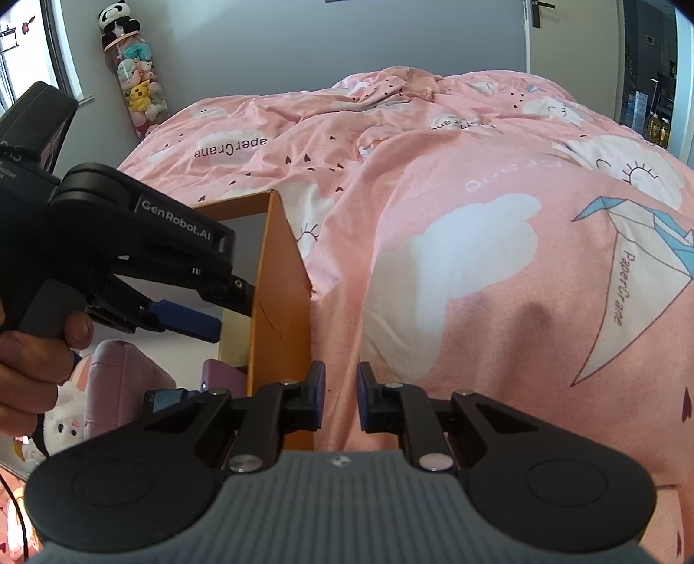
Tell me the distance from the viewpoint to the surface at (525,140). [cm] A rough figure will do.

31 centimeters, roughly.

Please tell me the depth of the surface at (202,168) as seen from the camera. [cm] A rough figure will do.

Its depth is about 59 centimeters.

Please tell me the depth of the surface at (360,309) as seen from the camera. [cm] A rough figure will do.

Its depth is about 27 centimeters.

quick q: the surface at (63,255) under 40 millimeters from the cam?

no

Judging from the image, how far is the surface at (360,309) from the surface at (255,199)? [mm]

Around 123 millimeters, point to point.

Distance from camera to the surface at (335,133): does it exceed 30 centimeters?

yes

